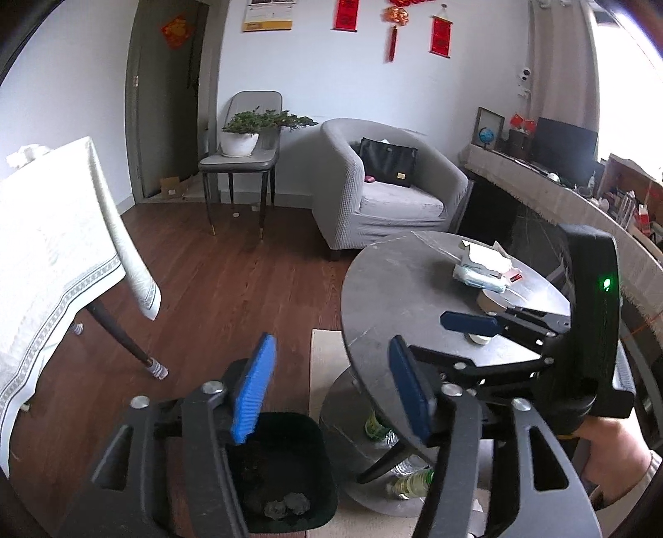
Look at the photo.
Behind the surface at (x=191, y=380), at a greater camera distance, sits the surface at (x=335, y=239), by forty-five centimetres.
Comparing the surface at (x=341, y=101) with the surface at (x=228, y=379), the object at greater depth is the surface at (x=341, y=101).
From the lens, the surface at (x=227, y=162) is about one hundred thirteen centimetres away.
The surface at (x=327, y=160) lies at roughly one hundred six centimetres from the camera.
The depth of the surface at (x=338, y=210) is one hundred four centimetres.
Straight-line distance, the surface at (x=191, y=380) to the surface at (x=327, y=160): one hundred two centimetres.
